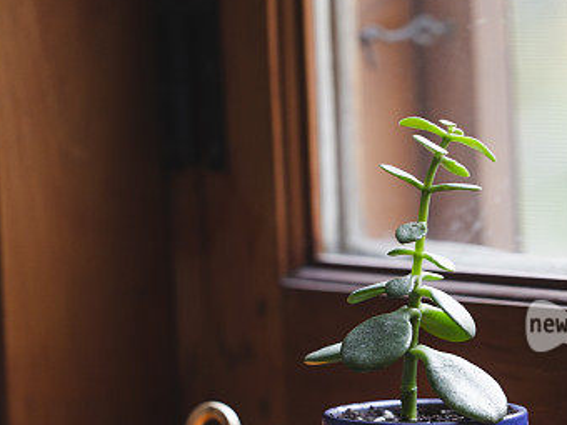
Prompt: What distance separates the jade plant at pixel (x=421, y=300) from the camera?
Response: 977 mm

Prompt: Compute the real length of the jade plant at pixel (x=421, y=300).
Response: 130 mm

